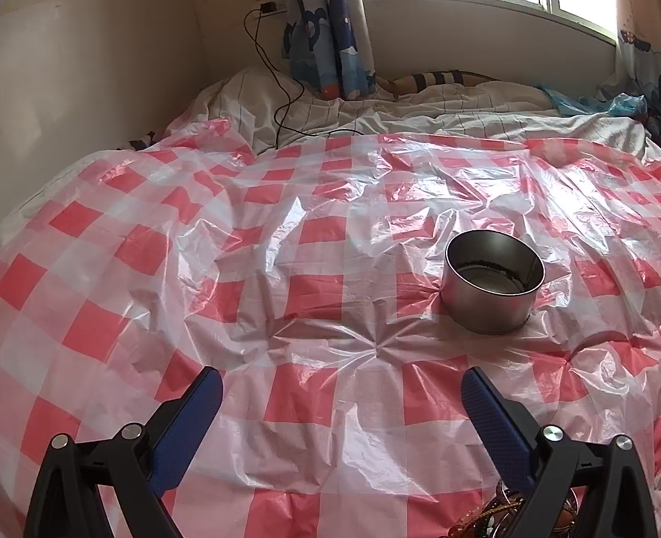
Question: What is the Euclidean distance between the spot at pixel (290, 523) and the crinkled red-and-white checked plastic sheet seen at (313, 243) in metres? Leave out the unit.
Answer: 0.287

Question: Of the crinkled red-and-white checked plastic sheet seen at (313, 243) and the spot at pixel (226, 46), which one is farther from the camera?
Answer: spot at pixel (226, 46)

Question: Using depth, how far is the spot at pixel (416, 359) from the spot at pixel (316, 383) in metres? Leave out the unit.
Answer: 0.085

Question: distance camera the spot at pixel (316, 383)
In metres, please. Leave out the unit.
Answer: 0.226

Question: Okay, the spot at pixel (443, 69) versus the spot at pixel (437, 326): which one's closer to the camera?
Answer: spot at pixel (437, 326)

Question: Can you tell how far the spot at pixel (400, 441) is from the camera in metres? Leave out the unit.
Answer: 0.180

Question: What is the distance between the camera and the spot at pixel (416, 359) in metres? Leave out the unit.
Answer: 0.230

